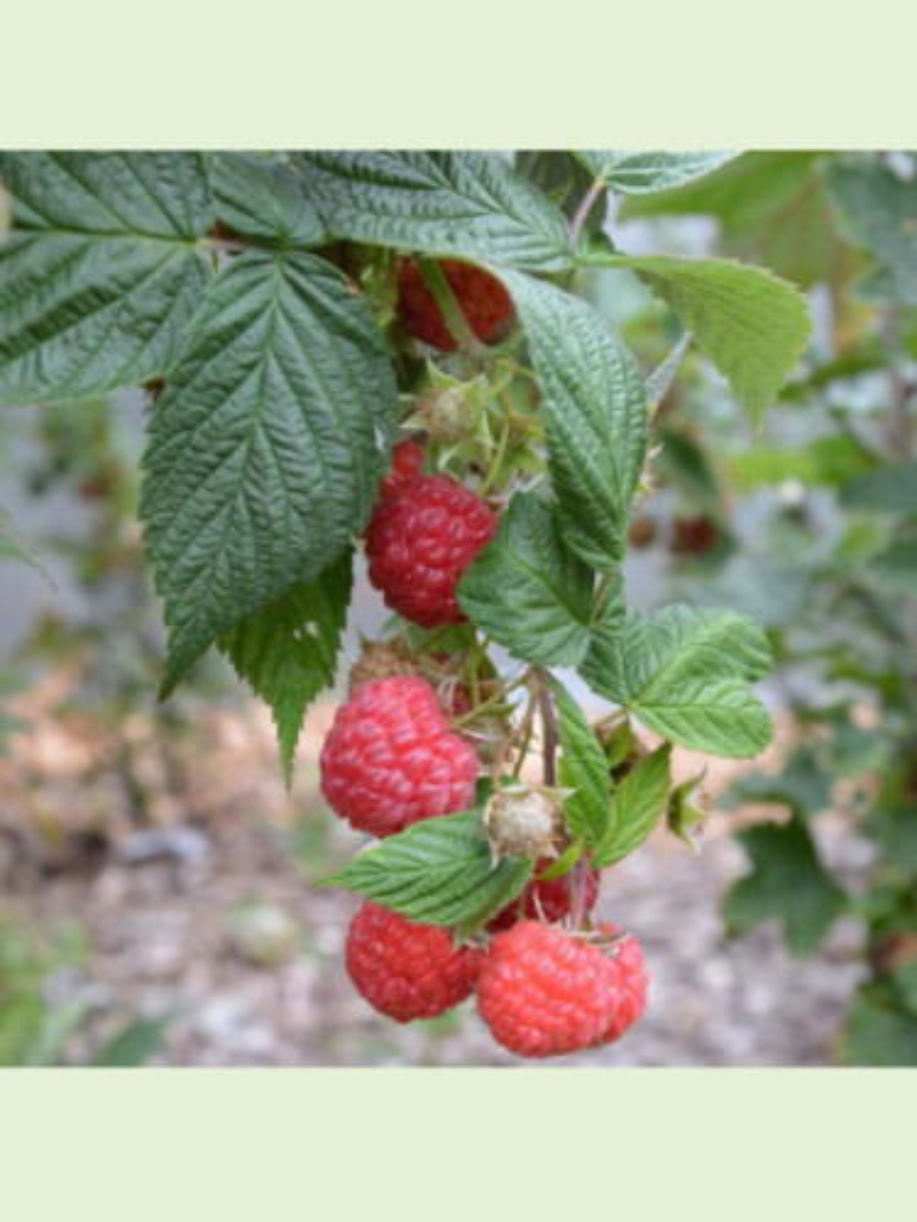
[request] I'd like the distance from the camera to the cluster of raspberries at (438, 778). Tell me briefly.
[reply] It's about 299 mm away.
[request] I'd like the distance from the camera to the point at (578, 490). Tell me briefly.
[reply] It's about 289 mm away.
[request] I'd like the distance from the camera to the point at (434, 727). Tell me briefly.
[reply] It's about 301 mm away.
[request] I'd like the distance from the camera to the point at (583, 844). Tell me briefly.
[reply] It's about 300 mm away.
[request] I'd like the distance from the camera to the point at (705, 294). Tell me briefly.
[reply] It's about 323 mm away.
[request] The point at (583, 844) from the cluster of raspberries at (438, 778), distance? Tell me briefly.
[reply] About 23 mm apart.
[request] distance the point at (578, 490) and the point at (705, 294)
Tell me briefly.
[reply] About 51 mm, straight-line.
